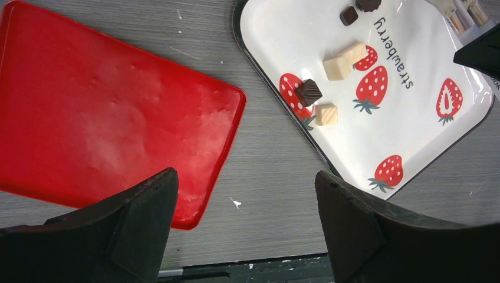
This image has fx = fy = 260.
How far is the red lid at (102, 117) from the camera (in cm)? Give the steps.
Actual span ≈ 20.5 cm
Edge pixels: (70, 206), (129, 44)
Apparent span = √((129 − 70)² + (206 − 44)²) = 172 px
Depth = focal length × actual span / apparent span = 260 × 20.5 / 172 = 31.0 cm
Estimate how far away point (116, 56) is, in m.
0.275
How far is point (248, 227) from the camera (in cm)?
37.4
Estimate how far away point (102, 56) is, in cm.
27.2
